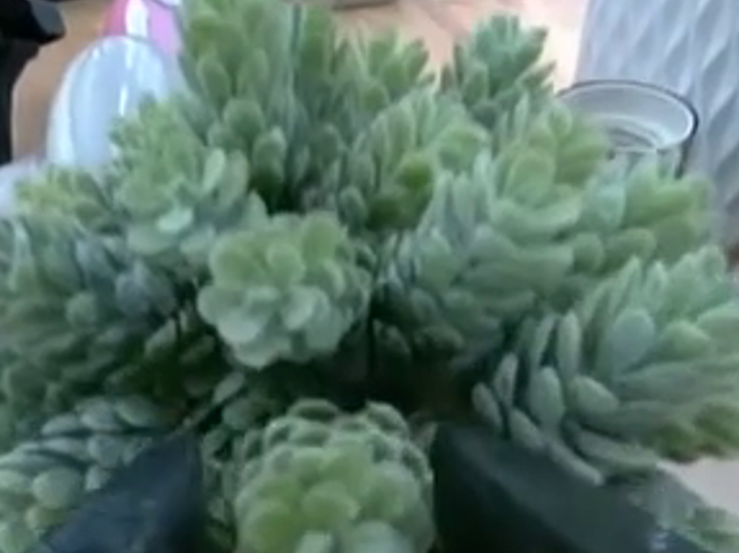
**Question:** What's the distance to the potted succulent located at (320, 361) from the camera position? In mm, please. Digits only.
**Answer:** 107

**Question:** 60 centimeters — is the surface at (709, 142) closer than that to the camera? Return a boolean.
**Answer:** true

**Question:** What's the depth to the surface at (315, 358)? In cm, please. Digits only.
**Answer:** 10.6

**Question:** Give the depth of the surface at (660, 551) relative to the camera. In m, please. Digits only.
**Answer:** 0.072

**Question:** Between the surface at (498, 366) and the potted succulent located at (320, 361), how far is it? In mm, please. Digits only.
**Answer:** 23

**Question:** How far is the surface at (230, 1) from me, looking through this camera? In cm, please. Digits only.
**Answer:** 11.9

